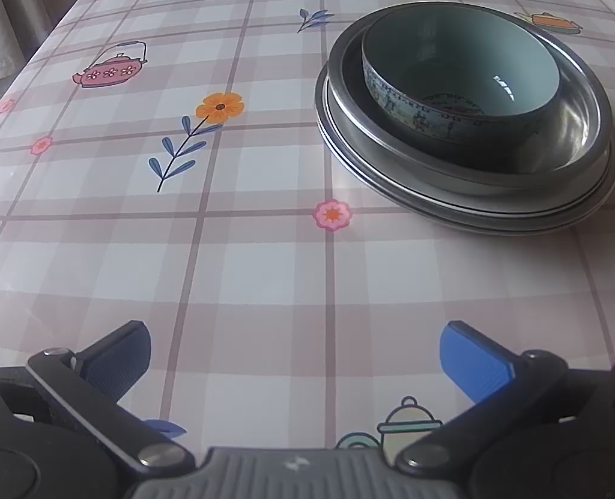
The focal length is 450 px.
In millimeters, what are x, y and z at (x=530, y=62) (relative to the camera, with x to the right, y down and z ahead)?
(134, -109, 227)

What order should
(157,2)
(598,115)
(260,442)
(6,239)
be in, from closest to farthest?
(260,442) < (598,115) < (6,239) < (157,2)

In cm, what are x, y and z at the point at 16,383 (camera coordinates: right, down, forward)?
(-6.2, 3.0, 7.8)

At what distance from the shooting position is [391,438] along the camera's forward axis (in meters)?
0.18

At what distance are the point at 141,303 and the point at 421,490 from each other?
0.20 metres

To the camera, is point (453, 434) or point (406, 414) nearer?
point (453, 434)

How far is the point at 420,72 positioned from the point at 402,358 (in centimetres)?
17.4

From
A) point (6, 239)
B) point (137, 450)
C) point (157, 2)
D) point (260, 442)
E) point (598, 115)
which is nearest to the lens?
point (137, 450)

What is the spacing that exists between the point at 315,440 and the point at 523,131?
0.568 ft

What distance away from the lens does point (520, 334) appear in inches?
7.94

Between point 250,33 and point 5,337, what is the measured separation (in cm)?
32.0

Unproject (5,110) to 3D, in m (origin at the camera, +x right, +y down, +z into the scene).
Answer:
(-0.289, -0.129, 0.341)

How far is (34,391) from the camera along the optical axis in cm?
7.9

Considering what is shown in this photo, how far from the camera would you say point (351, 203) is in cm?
25.3

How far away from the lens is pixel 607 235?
0.751ft

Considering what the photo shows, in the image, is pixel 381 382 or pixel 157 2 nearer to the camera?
pixel 381 382

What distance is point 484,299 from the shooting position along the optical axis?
0.702ft

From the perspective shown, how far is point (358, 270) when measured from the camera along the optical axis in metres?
0.23

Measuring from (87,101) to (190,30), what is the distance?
0.12 metres

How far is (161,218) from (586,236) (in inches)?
10.01

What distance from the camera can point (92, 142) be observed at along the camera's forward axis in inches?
11.72

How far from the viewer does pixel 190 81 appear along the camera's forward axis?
13.06 inches
